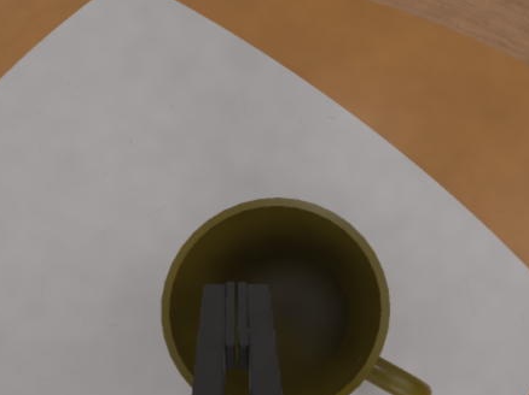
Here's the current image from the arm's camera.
i need the depth for the point at <434, 159>
Give it in centimetres. 21 cm
Depth estimate for the mug seen at <299, 303>, please. Give it in centimetres. 19 cm
which of the point at <216, 251> and the point at <355, 158> does the camera see from farther away the point at <355, 158>
Can you tell how far the point at <178, 240> is from the camera (centimetres)? 21 cm
Could you estimate how far the point at <186, 356> is from the camera (centimetres)? 11 cm
Roughly how far is the point at <370, 169> from the mug seen at <299, 303> in the actual scene (centimetres)? 9 cm
